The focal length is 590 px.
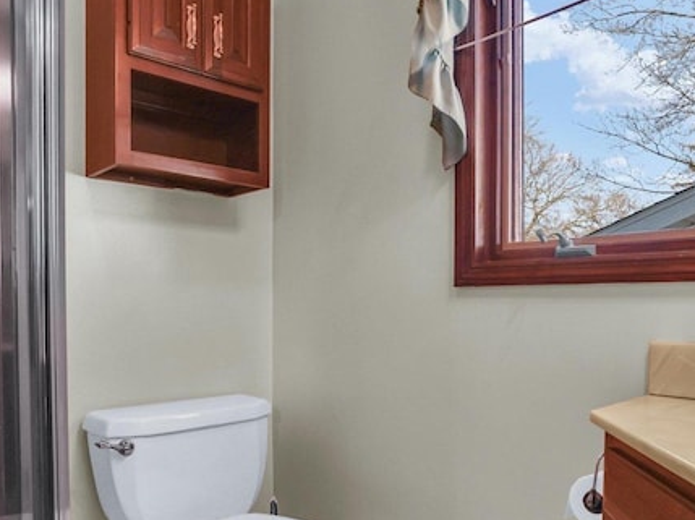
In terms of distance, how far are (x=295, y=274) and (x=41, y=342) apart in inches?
39.7

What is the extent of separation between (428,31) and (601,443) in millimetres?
1083

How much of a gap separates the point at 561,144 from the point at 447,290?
1.61ft

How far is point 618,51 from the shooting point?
1.43 m

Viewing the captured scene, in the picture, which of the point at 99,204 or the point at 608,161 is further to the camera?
the point at 99,204

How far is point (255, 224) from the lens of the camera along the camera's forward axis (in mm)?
2203

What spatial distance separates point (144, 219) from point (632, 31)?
4.91ft

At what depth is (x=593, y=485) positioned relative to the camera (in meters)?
1.17

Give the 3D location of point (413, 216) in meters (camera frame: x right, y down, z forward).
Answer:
(0.20, -0.13, 1.74)

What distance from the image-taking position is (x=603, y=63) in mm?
1457

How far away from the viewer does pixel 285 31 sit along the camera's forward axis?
222 cm

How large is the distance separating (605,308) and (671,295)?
0.15 metres

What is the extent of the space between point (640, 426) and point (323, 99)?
61.1 inches

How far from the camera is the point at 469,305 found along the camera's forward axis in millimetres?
1578

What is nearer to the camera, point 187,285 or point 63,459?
point 63,459

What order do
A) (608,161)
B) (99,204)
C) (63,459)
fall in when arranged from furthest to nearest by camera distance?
(99,204), (608,161), (63,459)

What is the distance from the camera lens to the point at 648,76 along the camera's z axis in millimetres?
1369

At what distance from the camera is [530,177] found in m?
1.60

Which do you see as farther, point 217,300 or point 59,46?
point 217,300

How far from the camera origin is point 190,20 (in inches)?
70.2

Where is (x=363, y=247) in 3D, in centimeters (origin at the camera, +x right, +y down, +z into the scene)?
(5, -4, 188)

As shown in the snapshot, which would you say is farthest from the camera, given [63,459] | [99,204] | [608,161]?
[99,204]

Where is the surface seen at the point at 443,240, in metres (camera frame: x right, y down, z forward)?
(0.27, -0.05, 1.65)
